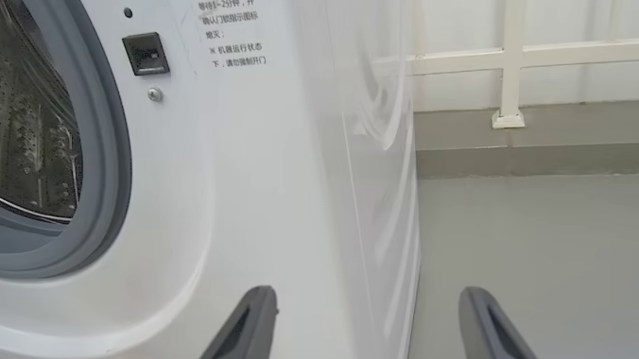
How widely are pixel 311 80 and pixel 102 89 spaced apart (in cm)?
13.9

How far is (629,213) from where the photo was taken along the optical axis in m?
0.866

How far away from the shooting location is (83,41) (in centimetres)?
29.7

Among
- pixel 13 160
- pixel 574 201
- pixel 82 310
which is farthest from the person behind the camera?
pixel 574 201

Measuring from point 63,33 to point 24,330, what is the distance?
32.0 centimetres

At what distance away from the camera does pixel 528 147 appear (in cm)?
104.1

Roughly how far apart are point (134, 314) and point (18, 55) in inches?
20.58

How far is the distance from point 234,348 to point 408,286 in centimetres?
56.5

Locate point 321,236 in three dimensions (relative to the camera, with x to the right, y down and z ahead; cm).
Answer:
(0.1, 3.6, 29.1)

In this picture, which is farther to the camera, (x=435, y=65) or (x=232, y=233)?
(x=435, y=65)

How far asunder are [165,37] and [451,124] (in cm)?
101.8

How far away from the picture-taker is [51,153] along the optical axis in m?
0.720

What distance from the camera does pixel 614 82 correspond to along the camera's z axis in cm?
117.0

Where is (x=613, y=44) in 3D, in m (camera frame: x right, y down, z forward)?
(0.655, -0.300, 1.049)

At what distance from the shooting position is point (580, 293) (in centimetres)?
69.4

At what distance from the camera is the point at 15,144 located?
68.2 centimetres

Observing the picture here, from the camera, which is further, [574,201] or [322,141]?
[574,201]

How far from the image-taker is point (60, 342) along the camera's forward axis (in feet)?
1.455

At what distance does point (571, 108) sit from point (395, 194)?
0.889m

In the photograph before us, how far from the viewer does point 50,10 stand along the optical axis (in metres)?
0.291

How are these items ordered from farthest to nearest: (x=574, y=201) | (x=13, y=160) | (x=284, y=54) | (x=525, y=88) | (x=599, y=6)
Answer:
(x=525, y=88) > (x=599, y=6) > (x=574, y=201) > (x=13, y=160) > (x=284, y=54)

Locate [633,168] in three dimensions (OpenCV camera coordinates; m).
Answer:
(0.689, -0.028, 0.991)

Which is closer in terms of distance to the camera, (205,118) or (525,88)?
(205,118)
